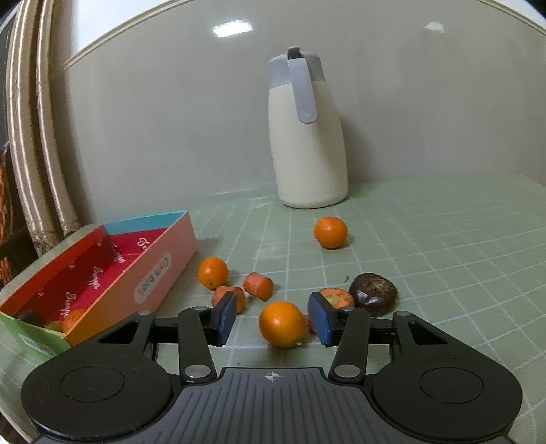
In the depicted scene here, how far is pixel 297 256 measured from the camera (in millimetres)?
288

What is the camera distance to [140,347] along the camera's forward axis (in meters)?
0.064

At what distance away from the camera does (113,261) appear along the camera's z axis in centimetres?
34.8

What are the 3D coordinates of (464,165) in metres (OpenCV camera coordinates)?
(0.478, -0.169, 0.485)

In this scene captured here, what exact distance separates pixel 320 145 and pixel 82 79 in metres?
0.718

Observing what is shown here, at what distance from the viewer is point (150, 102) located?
1.694 ft

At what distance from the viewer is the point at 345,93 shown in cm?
46.8

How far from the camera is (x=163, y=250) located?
0.834 ft

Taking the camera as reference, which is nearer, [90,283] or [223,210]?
[90,283]

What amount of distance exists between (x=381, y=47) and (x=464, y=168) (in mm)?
351

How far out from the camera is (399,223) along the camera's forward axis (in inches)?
12.47

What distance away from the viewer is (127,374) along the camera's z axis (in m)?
0.050

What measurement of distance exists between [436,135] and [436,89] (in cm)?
11.2

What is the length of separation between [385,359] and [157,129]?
24.85 inches

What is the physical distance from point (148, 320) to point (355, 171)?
534 mm

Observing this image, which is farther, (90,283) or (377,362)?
(90,283)

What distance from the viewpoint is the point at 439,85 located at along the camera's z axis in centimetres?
42.1

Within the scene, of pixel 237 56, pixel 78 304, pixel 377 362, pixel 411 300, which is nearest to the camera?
pixel 377 362

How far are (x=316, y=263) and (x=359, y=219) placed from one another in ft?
0.424

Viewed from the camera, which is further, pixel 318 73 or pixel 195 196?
pixel 195 196

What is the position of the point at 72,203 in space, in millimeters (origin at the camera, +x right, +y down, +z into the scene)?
(-626, -98, 621)

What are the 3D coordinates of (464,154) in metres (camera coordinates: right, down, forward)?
(0.475, -0.195, 0.474)

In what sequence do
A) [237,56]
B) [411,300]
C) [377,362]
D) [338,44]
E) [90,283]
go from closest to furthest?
[377,362]
[411,300]
[90,283]
[338,44]
[237,56]
